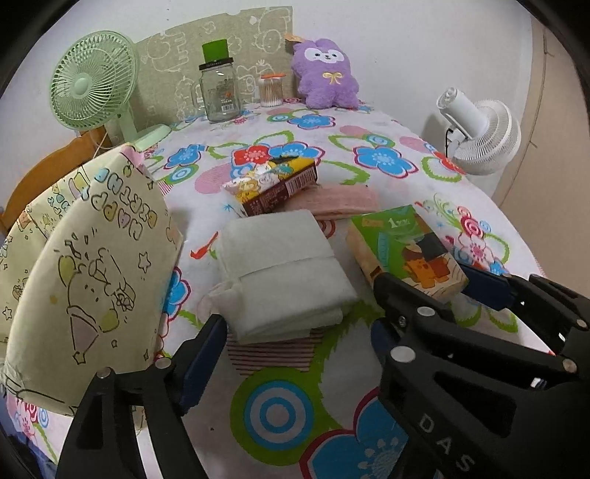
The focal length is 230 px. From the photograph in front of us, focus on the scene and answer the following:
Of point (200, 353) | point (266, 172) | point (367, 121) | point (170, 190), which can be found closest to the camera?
point (200, 353)

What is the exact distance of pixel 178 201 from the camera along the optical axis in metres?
0.217

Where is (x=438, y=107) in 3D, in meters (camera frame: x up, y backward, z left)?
(0.432, -0.446, -0.405)

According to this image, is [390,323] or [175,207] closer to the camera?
[390,323]

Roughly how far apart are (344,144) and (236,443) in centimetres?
32.9

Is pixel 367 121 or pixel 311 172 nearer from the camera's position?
pixel 311 172

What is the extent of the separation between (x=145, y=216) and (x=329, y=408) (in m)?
0.155

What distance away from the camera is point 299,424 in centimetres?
9.4

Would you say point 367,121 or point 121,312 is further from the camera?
point 367,121

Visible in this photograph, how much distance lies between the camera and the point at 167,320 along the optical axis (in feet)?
0.437

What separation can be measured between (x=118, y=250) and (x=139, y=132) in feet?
1.801

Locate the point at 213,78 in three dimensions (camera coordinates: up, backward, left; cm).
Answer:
(34.8, -31.5, 16.2)

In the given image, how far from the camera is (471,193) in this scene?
206mm

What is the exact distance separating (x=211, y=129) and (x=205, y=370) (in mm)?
431

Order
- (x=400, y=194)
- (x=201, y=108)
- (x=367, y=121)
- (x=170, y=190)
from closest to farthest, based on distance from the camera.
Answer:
1. (x=400, y=194)
2. (x=170, y=190)
3. (x=367, y=121)
4. (x=201, y=108)

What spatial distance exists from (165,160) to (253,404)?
36.3 centimetres

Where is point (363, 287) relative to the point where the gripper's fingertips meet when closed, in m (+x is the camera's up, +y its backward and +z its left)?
(0.015, -0.012, -0.043)

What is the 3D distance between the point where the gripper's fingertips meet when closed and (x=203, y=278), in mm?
74

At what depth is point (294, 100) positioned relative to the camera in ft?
1.539

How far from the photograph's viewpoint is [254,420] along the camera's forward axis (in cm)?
9.5

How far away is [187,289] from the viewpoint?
0.148 metres

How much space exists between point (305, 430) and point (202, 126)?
1.703 feet

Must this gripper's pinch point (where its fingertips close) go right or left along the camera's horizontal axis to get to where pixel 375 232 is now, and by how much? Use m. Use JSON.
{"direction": "right", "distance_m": 0.046}

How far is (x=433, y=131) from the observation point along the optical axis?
61.3 cm

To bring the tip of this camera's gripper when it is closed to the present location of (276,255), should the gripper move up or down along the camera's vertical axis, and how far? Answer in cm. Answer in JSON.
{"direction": "up", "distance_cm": 3.6}

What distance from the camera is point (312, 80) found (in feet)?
1.201

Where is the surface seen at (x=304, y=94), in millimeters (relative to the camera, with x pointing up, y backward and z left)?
(354, -401, -16)
